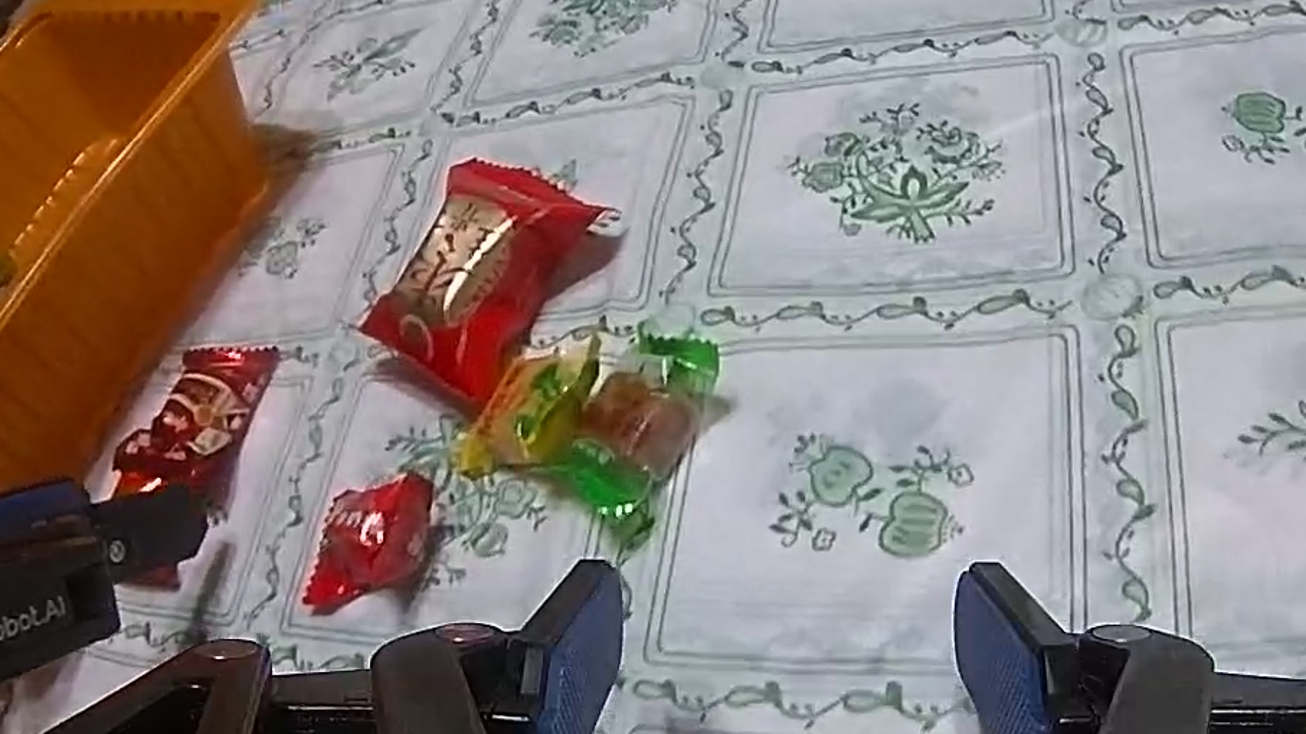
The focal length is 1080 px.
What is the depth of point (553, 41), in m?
0.340
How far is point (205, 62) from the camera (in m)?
0.281
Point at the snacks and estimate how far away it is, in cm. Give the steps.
Pixel: (467, 269)
Edges: (426, 235), (539, 313)
Span in pixels = sqrt((539 - 426)**2 + (313 - 235)**2) = 137 px
Real span ~ 3.4 cm
Distance = focal length * real span / span in pixels = 1080 * 3.4 / 137 = 26.8 cm
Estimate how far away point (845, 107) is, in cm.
28.1
